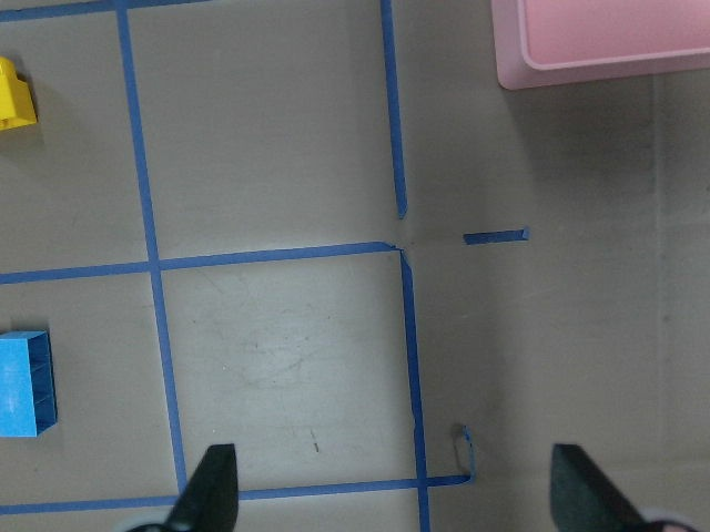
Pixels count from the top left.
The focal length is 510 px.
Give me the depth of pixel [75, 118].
About 48.0cm
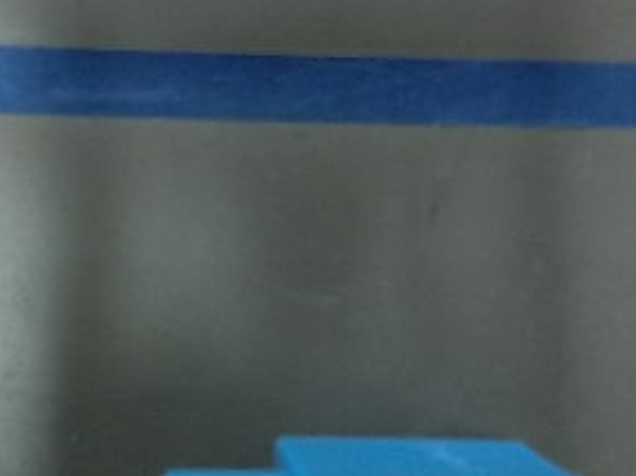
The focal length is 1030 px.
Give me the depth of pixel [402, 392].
About 15.7cm
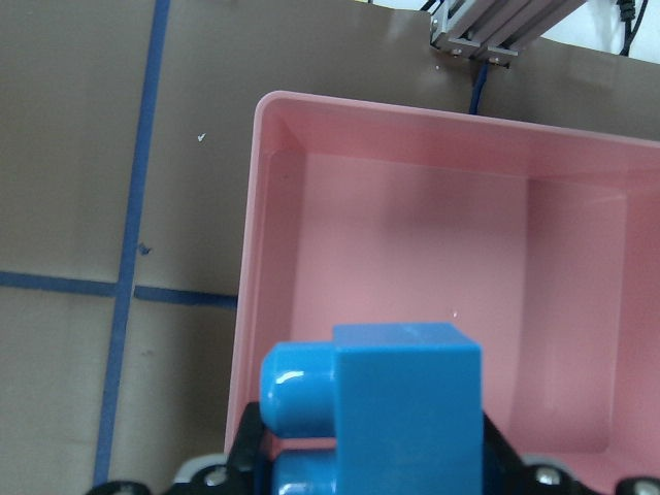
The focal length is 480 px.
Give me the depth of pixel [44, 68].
About 33.8cm
